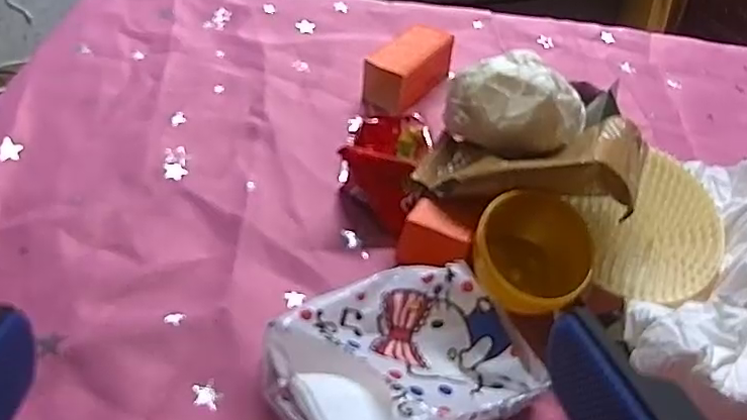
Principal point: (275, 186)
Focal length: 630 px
Report x, y, z in mm for the white tissue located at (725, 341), relative to the camera, with axes x right, y down, z forward.
117, 52, 131
